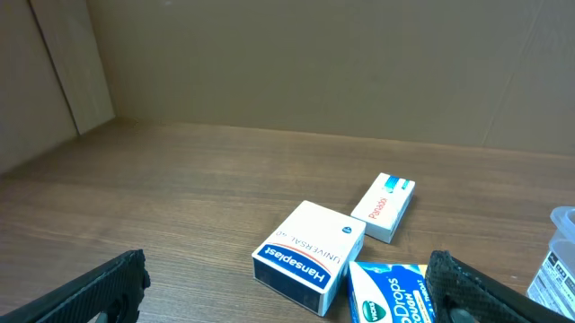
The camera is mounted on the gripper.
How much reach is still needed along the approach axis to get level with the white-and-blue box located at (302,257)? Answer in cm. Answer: 13.8 cm
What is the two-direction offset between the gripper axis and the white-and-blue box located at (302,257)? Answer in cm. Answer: right by 1.3 cm, down by 13.0 cm
